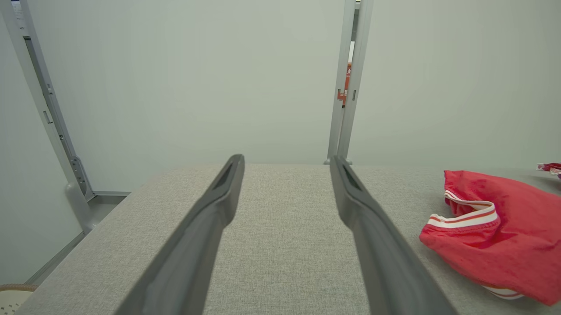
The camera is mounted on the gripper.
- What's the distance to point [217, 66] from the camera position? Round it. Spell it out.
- Sixty-eight centimetres.
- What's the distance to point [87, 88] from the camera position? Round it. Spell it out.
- Seventy centimetres.
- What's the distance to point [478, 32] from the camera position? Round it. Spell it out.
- Sixty-four centimetres.
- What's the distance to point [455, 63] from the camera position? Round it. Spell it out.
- Sixty-eight centimetres.
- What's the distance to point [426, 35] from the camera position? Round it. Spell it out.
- Sixty-four centimetres.
